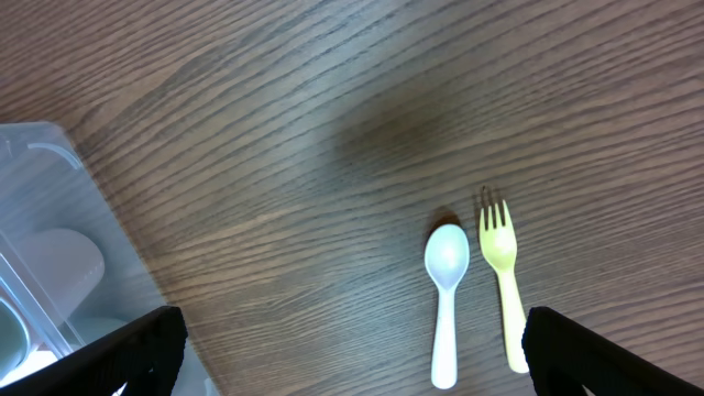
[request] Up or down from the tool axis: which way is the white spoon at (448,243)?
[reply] Move the gripper down.
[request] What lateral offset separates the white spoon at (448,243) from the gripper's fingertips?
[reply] Looks like 0.071 metres right.
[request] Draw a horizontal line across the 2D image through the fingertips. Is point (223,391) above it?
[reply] No.
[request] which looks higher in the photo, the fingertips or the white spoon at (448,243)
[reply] The white spoon at (448,243) is higher in the photo.
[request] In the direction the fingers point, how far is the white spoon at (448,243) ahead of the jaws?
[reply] It's 0.149 metres.
